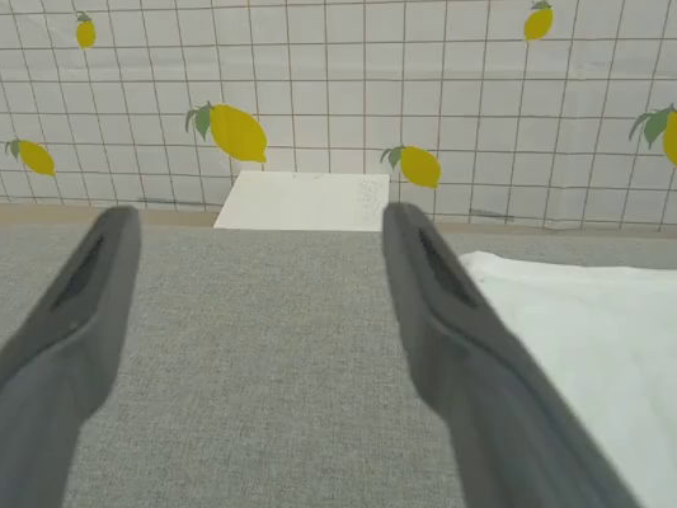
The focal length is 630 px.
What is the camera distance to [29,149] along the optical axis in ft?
3.066

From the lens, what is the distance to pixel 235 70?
83.7 cm

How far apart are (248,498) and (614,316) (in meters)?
0.186

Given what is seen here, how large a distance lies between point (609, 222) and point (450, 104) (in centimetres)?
28.6

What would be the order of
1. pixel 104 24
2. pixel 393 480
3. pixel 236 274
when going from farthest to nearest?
pixel 104 24
pixel 236 274
pixel 393 480

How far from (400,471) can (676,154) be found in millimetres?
782

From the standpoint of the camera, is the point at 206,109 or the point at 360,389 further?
the point at 206,109

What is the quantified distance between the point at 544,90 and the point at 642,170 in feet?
0.584

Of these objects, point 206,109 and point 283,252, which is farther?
point 206,109

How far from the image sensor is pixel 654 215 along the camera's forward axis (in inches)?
36.36

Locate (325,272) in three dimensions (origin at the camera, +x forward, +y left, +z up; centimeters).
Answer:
(35.1, 0.8, -0.9)

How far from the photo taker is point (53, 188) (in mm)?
977

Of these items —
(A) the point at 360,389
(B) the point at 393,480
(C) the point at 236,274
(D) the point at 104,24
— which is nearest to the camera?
(B) the point at 393,480

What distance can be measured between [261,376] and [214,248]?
12.2 centimetres

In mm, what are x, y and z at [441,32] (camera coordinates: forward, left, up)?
(793, -129, 282)

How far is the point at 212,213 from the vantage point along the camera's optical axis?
0.981m

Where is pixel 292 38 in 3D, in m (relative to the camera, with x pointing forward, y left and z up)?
(0.808, 0.060, 0.288)

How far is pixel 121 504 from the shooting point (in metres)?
0.221

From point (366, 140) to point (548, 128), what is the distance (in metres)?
0.237

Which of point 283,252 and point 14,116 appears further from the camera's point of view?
point 14,116

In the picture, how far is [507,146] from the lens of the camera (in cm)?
87.8

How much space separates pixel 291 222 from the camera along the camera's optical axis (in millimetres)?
812

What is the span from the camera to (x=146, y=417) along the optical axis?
25.6 centimetres
